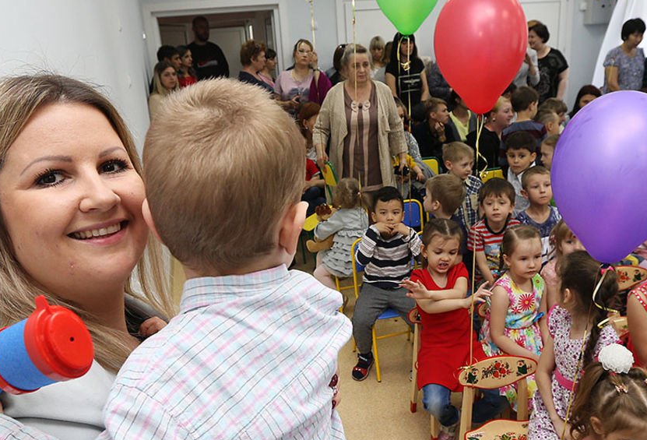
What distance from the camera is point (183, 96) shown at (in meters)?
0.80

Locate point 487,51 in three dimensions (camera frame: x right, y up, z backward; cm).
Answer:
(73, 74, -238)

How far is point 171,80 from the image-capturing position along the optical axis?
554 centimetres

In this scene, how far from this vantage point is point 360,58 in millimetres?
4059

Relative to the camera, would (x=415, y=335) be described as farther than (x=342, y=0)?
No

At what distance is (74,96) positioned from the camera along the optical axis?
0.86 metres

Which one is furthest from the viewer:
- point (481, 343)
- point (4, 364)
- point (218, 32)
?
point (218, 32)

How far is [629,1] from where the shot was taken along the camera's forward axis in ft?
26.5

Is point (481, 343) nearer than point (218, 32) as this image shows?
Yes

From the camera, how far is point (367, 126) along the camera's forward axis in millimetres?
4168

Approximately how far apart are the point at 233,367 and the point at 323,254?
3263mm

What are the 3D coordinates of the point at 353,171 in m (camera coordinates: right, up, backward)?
(0.25, 0.37, -4.27)

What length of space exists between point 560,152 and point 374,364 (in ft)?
6.93

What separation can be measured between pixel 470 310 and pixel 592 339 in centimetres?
76

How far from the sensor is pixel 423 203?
4.52 metres

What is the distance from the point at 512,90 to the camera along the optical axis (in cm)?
575

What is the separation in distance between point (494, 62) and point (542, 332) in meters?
1.27

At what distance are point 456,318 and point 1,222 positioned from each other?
2.31 meters

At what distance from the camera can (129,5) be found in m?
5.77

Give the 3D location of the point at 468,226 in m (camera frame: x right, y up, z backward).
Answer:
(0.99, -0.04, -3.66)

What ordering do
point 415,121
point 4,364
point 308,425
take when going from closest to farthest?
point 4,364, point 308,425, point 415,121

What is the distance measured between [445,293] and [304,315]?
2026 mm

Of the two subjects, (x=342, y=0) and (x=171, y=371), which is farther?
(x=342, y=0)
